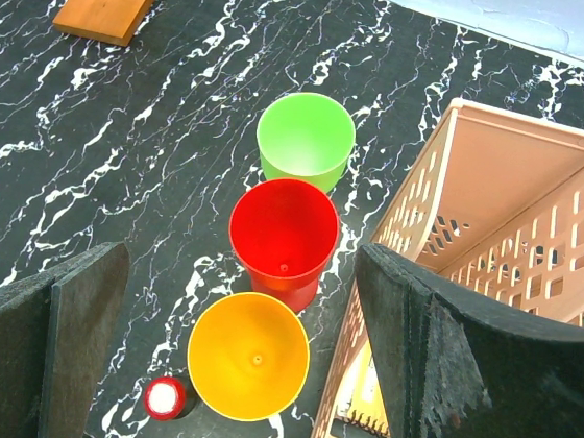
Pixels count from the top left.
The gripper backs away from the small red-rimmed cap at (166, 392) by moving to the right.
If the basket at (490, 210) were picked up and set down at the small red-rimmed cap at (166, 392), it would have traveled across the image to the left.
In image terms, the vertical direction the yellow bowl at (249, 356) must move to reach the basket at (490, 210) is up.
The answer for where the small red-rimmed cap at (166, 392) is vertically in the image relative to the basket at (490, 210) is down.
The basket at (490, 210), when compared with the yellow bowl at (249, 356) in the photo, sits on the right.
